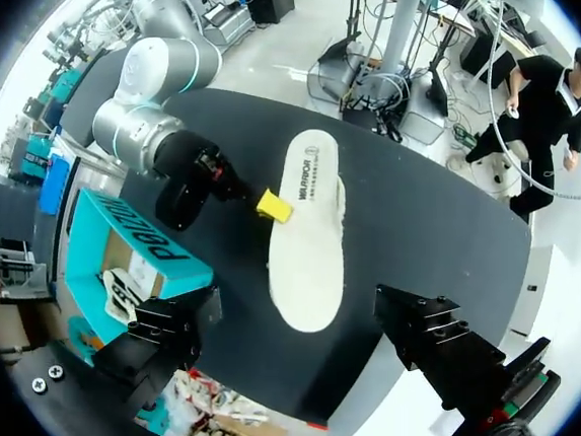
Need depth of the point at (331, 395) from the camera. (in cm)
35.1 cm.
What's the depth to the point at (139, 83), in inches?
8.0 in.
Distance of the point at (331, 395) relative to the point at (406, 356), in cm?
45.1 cm.
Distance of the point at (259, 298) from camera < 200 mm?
No.
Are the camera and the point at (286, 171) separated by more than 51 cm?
No.
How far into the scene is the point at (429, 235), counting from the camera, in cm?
37.1 cm.
